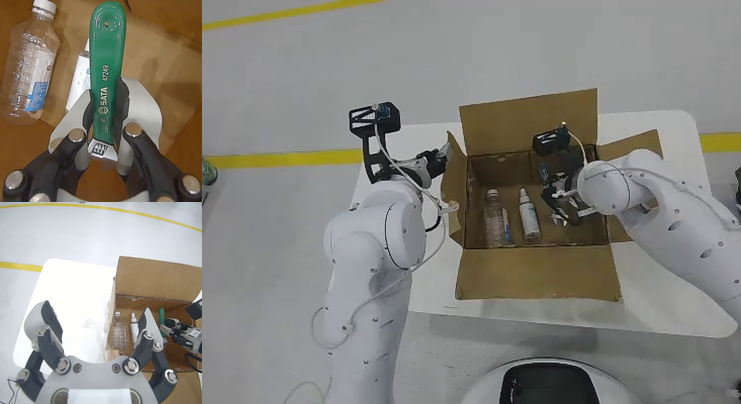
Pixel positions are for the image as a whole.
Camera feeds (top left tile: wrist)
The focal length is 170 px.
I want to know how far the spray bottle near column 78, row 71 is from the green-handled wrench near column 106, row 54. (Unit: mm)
136mm
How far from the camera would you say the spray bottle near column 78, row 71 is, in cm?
23.3cm
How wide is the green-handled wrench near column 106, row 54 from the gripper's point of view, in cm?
2.0cm
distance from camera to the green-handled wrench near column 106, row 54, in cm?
10.2cm
